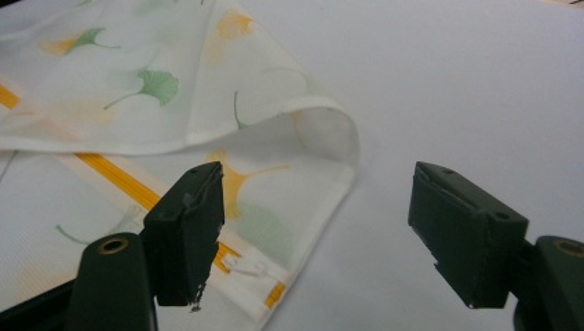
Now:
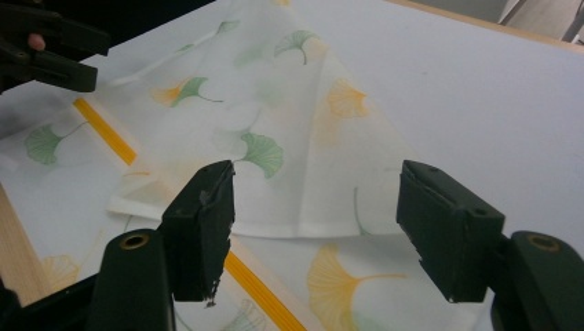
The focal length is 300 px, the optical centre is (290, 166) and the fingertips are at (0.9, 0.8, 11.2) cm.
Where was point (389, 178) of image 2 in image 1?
[267, 79]
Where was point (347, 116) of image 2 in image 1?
[233, 37]
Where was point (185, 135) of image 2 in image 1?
[78, 79]
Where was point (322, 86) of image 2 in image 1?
[214, 17]
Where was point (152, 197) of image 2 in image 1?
[39, 133]
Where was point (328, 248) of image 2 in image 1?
[217, 155]
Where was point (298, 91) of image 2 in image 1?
[195, 29]
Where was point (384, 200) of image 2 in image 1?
[262, 96]
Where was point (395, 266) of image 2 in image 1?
[279, 158]
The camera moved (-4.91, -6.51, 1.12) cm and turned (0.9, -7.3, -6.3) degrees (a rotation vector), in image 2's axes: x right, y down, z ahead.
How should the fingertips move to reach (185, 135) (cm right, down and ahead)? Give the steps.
Same point in image 1: (78, 79)
Lens distortion: small
Corrected for the turn = (78, 79) rotated by (-0.9, 7.3, 6.3) degrees = (141, 71)
Disparity in y = 71 − 135 = -64 px
Pixels from centre = 71 − 166 = -95 px
Depth = (focal length × move down − pixels from centre × move ahead) / disparity = (300 × (-6.51) − (-95) × 1.12) / (-64) = (-1953 − (-106.4)) / (-64) = -1846.6 / (-64) = 28.9 cm
Right of the camera = (x − centre x) × depth / focal length = (185 − 290) × 28.9 / 300 = -10.1 cm
Down from the camera = (y − centre y) × depth / focal length = (135 − 166) × 28.9 / 300 = -3.0 cm
From the fingertips = (right, down, depth) − fingertips = (-10.1, -3.0, 28.9) − (0.9, 0.8, 11.2) = (-11.0, -3.8, 17.7) cm
Is that point where the fingertips would close? no
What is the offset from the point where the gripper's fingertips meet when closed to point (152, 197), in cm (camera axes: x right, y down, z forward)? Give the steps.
Same point in image 1: (39, 133)
Lens distortion: small
Corrected for the turn = (39, 133) rotated by (-0.9, 7.3, 6.3) degrees = (103, 118)
Disparity in y = 118 − 197 = -79 px
Pixels from centre = 118 − 166 = -48 px
Depth = (focal length × move down − pixels from centre × move ahead) / disparity = (300 × (-6.51) − (-48) × 1.12) / (-79) = (-1953 − (-53.76)) / (-79) = -1899.24 / (-79) = 24.0 cm
Right of the camera = (x − centre x) × depth / focal length = (152 − 290) × 24.0 / 300 = -11.0 cm
Down from the camera = (y − centre y) × depth / focal length = (197 − 166) × 24.0 / 300 = 2.5 cm
From the fingertips = (right, down, depth) − fingertips = (-11.0, 2.5, 24.0) − (0.9, 0.8, 11.2) = (-11.9, 1.7, 12.8) cm
Is that point where the fingertips would close? no
